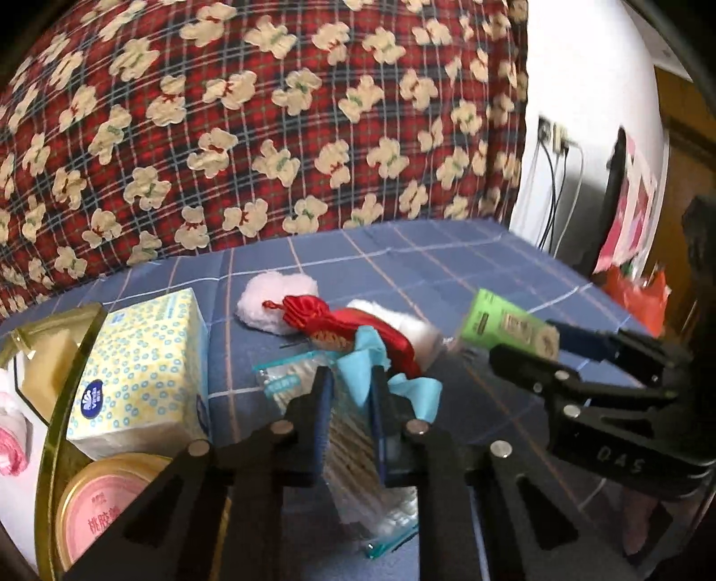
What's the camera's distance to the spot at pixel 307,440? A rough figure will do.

roughly 0.07 m

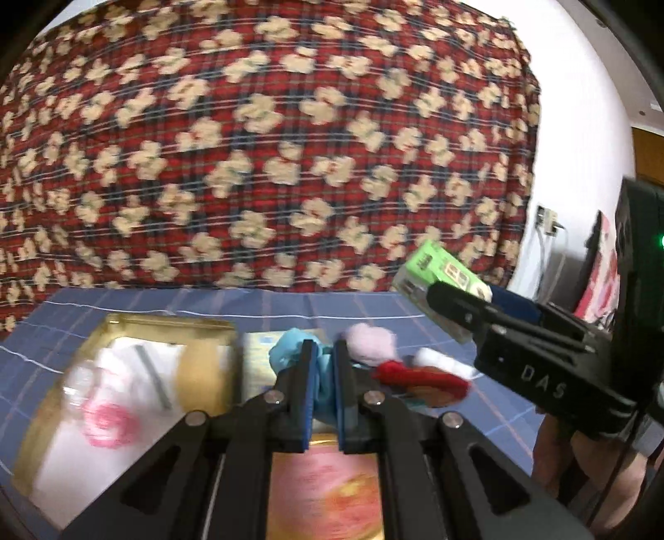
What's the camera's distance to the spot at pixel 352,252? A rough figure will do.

roughly 0.52 m

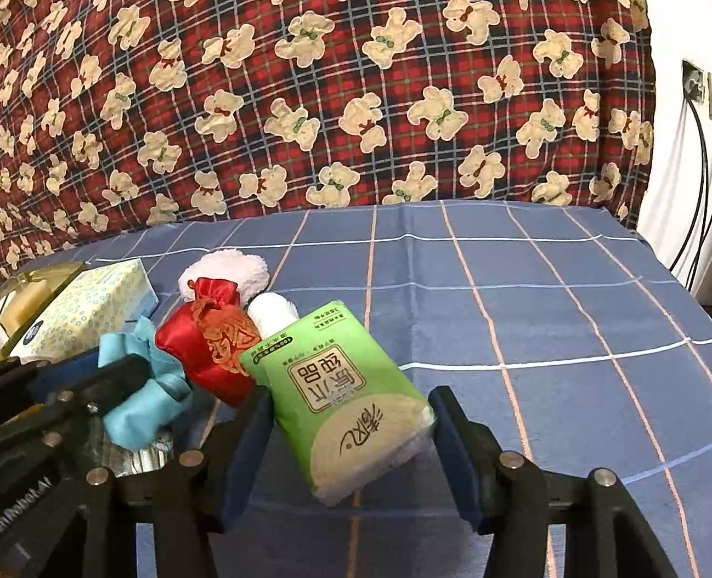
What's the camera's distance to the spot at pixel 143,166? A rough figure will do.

roughly 0.41 m

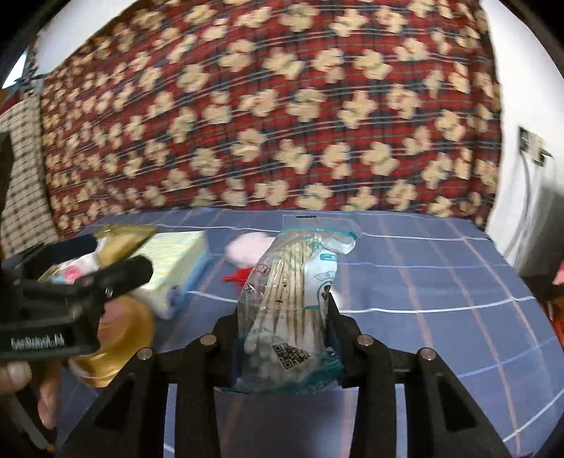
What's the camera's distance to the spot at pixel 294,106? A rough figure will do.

roughly 0.37 m

